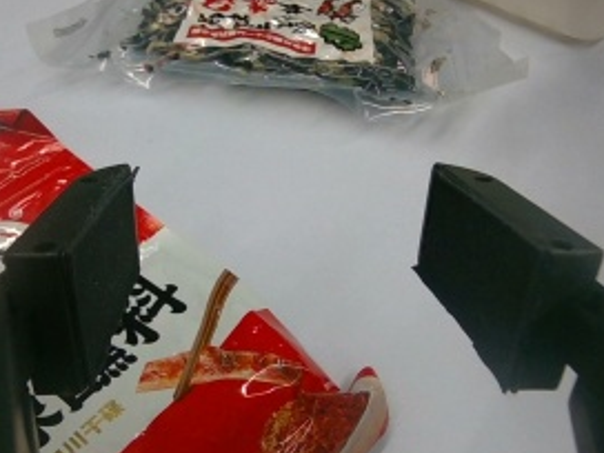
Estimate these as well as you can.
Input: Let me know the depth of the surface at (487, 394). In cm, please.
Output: The camera is 17.9 centimetres from the surface at (487, 394).
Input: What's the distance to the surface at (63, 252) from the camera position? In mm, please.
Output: Its depth is about 70 millimetres.
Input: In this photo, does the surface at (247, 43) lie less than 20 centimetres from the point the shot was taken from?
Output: no
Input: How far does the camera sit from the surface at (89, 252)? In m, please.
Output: That's 0.078 metres.
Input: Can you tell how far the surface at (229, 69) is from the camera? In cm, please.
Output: About 26.5 centimetres.
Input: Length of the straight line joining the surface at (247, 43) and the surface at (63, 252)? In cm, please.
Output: Just about 23.6 centimetres.
